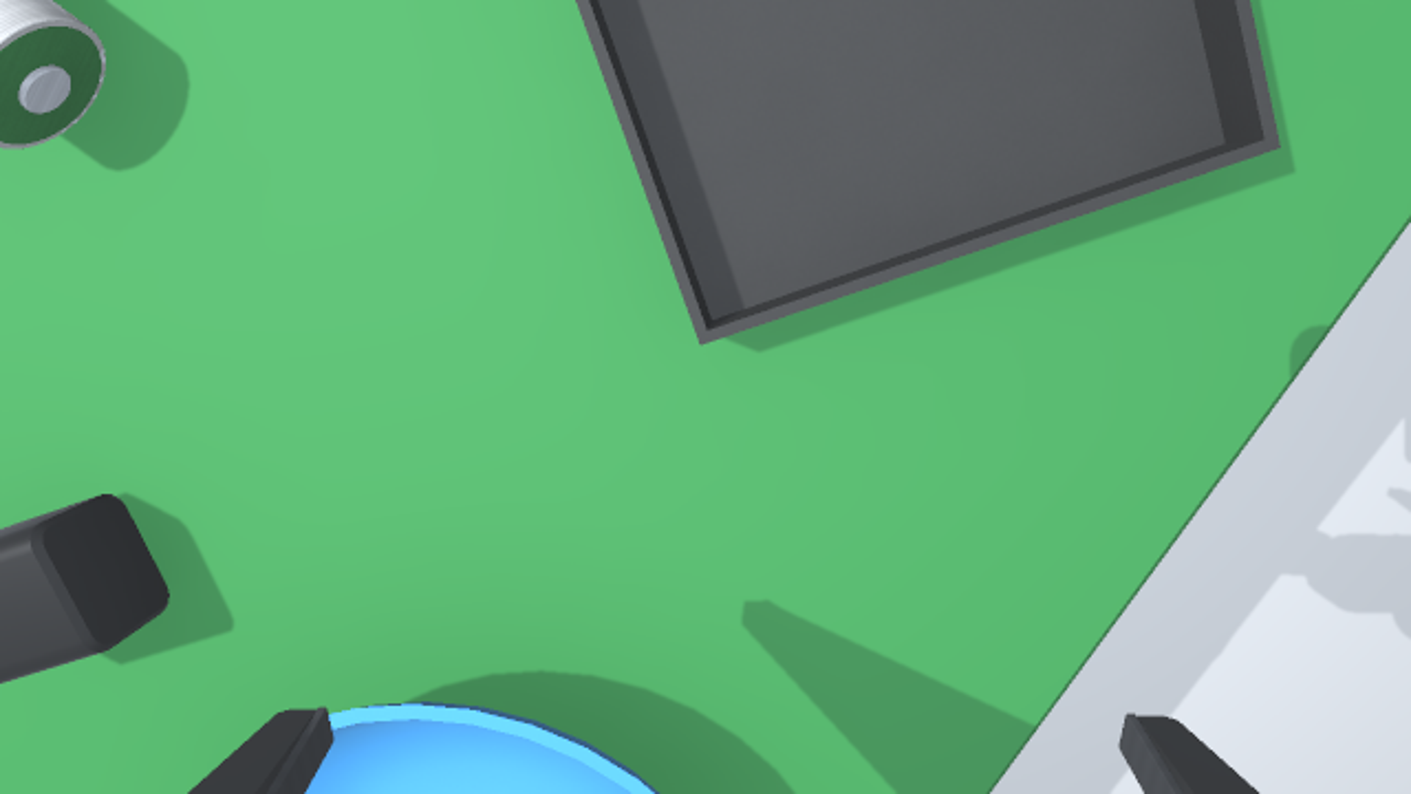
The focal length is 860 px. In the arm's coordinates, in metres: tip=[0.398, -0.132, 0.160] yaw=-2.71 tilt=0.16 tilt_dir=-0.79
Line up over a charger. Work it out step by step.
Charger: at (73, 585)
Where the gripper would land: (743, 501)
Error right in the picture ≈ -0.125 m
Error up in the picture ≈ -0.012 m
Picture right, in the arm's axes = (cos(yaw), sin(yaw)) = (cos(-2.71), sin(-2.71)) = (-0.908, -0.418)
Picture up, in the arm's axes = (-sin(yaw), cos(yaw)) = (0.418, -0.908)
Move = error right × picture right + error up × picture up = -0.125 × (-0.908, -0.418) + (-0.012) × (0.418, -0.908) = (0.108, 0.063) m
Goal = tip + move = (0.398, -0.132) + (0.108, 0.063) = (0.506, -0.069) m
Length of the move = √(0.108² + 0.063²) = 0.125 m
Lined up before moving (within 0.02 m)? 0.125 ≥ 0.02, so no
